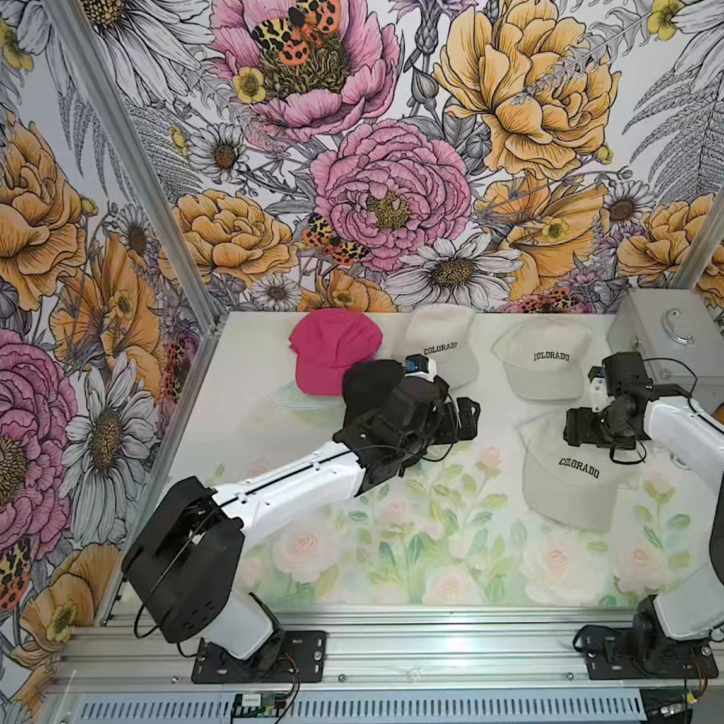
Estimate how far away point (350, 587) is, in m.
0.823
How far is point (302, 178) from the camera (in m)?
0.987
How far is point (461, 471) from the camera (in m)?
0.964
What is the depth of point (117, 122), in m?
0.866
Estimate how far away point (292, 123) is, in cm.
90.4
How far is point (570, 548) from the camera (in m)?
0.872
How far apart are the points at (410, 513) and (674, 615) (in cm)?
45.3
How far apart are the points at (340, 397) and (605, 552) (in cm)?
59.0
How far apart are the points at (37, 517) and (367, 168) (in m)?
0.816
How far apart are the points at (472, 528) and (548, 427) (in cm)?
25.7
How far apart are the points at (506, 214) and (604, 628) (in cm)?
79.8
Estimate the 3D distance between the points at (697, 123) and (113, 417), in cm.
122.4
